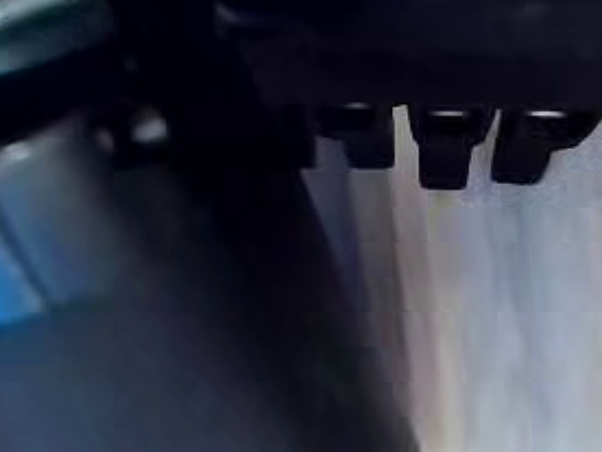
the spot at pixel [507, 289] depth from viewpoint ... 174 mm
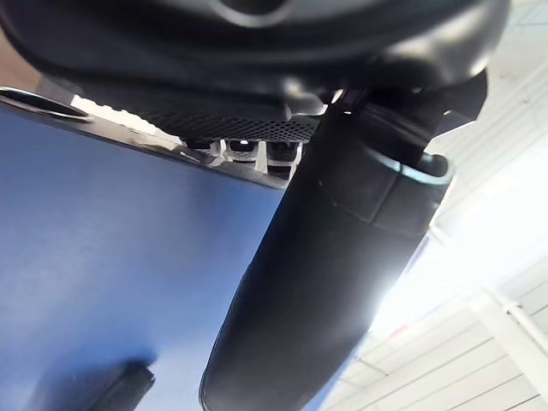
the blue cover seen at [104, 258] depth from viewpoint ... 96 mm
